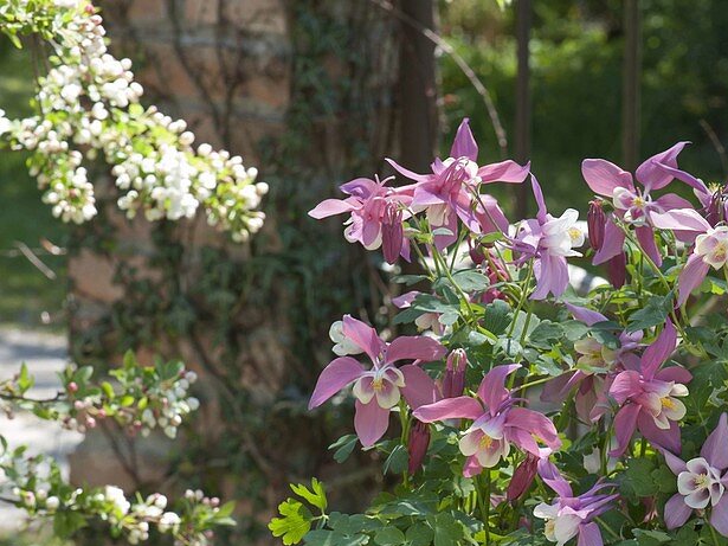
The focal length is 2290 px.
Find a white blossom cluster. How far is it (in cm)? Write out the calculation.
Location: (156, 519)
Endpoints: (75, 496), (212, 534)
Span in the image = sqrt((212 - 75)^2 + (534 - 496)^2) = 142 px
Real span ≈ 11.5 cm
Depth = focal length * real span / span in the image = 2290 * 11.5 / 142 = 185.5 cm
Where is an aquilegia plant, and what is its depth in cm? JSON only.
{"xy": [688, 410], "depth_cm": 144.5}
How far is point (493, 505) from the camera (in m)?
1.494
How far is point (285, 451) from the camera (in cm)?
230.5
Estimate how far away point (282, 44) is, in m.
2.232
